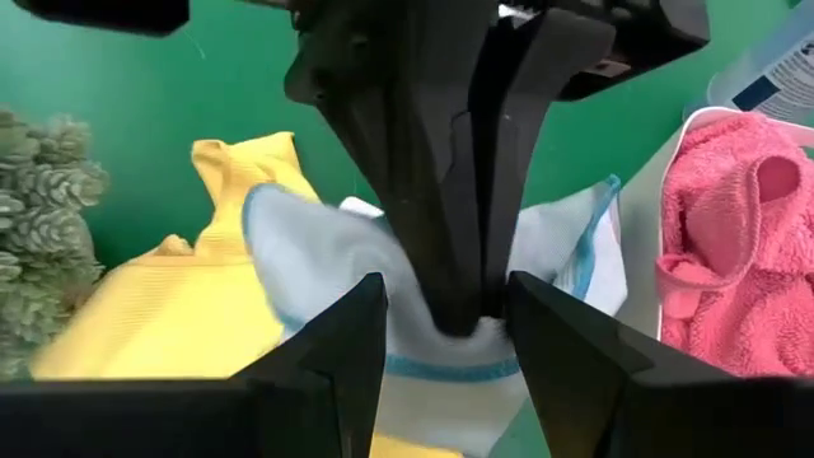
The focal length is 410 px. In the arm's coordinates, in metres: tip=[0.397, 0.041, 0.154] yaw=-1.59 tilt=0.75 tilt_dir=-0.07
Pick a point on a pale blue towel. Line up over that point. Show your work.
Pale blue towel: pixel (426, 350)
Where the gripper would land: (445, 298)
Gap right in the picture ~ -0.004 m
Gap up in the picture ~ -0.012 m
Picture right, in the arm's axes = (cos(yaw), sin(yaw)) = (cos(-1.59), sin(-1.59)) = (-0.019, -1.000)
Picture up, in the arm's axes = (-sin(yaw), cos(yaw)) = (1.000, -0.019)
Move = gap right * picture right + gap up * picture up = -0.004 * (-0.019, -1.000) + (-0.012) * (1.000, -0.019) = (-0.012, 0.004) m
Goal = tip + move = (0.397, 0.041) + (-0.012, 0.004) = (0.385, 0.045) m
Length of the move = sqrt((-0.012)**2 + 0.004**2) = 0.013 m
Lined up already (within 0.02 m)? 0.013 < 0.02, so yes
